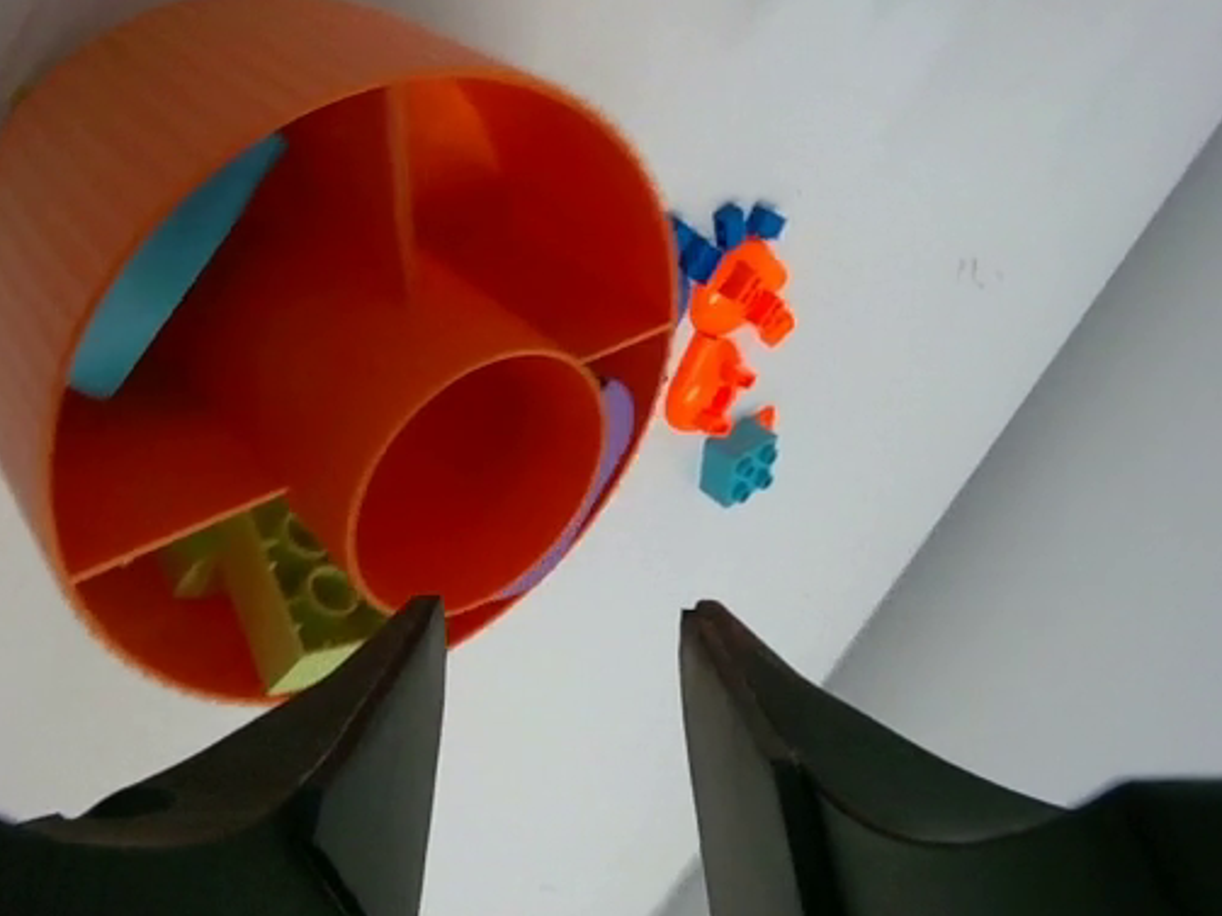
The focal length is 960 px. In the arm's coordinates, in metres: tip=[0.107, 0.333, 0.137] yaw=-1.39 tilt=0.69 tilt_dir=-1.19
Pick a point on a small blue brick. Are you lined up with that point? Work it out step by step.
Small blue brick: pixel (737, 465)
Spot straight below the gripper: (170, 229)
Error right in the picture ≈ 0.219 m
Error up in the picture ≈ -0.193 m
Picture right, in the arm's axes = (cos(yaw), sin(yaw)) = (cos(-1.39), sin(-1.39)) = (0.180, -0.984)
Picture up, in the arm's axes = (-sin(yaw), cos(yaw)) = (0.984, 0.180)
Move = error right × picture right + error up × picture up = 0.219 × (0.180, -0.984) + (-0.193) × (0.984, 0.180) = (-0.150, -0.250) m
New position = tip + move = (0.107, 0.333) + (-0.150, -0.250) = (-0.043, 0.083) m
Distance to move = √((-0.150)² + (-0.250)²) = 0.292 m
Lined up (within 0.02 m)? 0.292 ≥ 0.02, so no
